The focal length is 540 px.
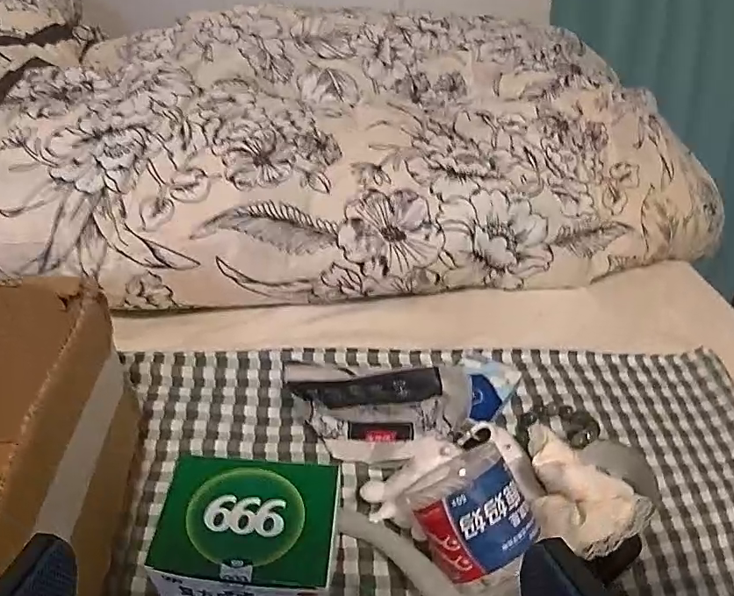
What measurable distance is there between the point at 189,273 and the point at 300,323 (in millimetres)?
116

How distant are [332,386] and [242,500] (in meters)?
0.110

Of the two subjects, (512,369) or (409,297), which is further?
(409,297)

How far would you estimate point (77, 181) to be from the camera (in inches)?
17.91

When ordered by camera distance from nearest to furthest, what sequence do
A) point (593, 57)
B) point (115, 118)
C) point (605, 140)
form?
1. point (115, 118)
2. point (605, 140)
3. point (593, 57)

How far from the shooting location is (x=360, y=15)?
27.91 inches

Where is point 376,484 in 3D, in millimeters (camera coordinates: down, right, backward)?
(116, 7, -326)

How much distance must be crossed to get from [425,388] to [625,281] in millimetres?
413

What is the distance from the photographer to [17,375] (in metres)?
0.316

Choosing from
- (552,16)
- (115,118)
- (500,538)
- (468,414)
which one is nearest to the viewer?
(500,538)

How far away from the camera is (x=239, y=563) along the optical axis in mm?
223

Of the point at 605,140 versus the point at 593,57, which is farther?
the point at 593,57

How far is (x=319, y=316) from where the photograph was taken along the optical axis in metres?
0.524

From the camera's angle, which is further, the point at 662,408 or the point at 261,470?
the point at 662,408

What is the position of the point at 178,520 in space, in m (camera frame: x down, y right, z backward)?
(0.109, -0.092, -0.239)

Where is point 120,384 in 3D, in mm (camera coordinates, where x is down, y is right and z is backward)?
(50, -150, -304)

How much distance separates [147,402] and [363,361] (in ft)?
0.612

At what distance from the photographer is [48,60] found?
586 millimetres

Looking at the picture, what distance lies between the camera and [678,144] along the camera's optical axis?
69.8 cm

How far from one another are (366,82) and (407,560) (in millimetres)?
578

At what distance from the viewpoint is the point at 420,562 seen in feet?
0.925

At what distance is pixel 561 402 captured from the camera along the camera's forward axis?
0.427m

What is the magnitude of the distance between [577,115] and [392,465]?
20.08 inches
